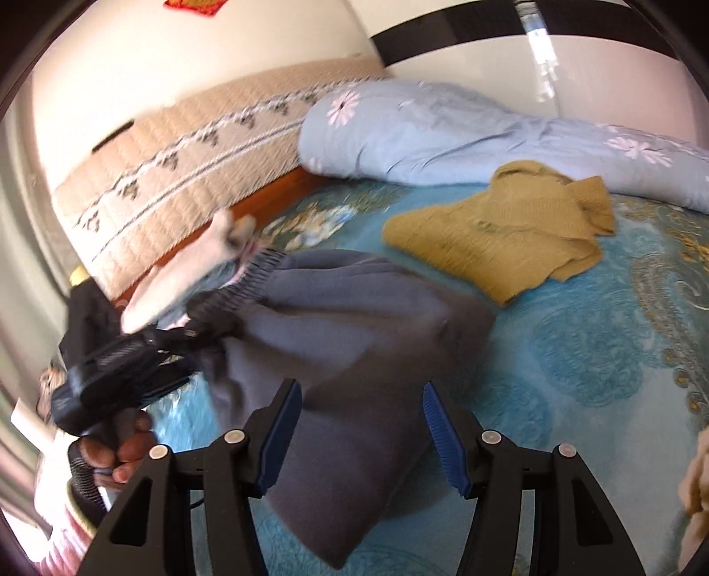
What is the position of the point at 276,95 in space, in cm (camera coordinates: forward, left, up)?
(80.2, 33.4, 87.2)

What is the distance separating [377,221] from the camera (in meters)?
0.55

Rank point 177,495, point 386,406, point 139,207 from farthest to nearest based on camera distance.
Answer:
point 139,207 > point 386,406 > point 177,495

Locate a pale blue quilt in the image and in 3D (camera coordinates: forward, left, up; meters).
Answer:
[443, 133], at (0.583, -0.223, 0.473)

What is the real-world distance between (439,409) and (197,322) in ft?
0.57

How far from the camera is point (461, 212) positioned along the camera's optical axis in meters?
0.36

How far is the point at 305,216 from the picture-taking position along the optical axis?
77.7cm

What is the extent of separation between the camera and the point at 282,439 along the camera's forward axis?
0.278 ft

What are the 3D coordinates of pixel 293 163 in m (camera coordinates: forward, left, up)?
(0.923, 0.256, 0.579)

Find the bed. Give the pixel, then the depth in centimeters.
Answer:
[576,355], 17.4 centimeters

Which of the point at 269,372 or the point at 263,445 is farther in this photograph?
the point at 269,372

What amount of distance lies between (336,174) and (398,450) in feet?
3.05

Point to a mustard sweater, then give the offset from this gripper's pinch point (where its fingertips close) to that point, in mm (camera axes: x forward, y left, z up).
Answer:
(501, 235), offset (169, -177, 133)

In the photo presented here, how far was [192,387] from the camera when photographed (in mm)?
341

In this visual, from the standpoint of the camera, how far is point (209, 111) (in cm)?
65.7

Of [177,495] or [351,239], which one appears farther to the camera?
[351,239]

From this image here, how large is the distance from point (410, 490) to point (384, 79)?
70.09 inches

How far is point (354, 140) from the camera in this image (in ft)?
2.37

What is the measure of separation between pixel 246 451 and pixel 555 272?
31.4 centimetres

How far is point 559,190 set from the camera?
0.923 ft
